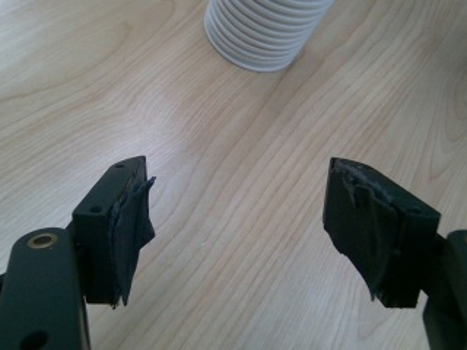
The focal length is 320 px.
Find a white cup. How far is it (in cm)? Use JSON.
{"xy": [259, 29], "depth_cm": 18.8}
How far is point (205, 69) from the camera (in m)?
0.208
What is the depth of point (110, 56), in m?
0.194
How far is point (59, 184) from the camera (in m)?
0.155
